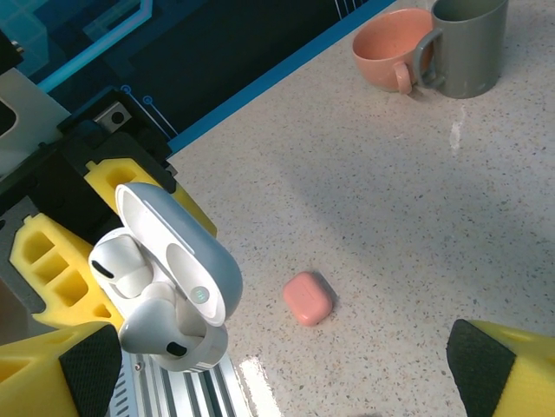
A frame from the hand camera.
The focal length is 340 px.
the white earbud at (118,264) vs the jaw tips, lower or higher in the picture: higher
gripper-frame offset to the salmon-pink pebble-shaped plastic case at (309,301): right 0.031 m, then down 0.180 m, then forward 0.222 m
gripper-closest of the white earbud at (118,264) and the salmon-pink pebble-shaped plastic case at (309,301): white earbud
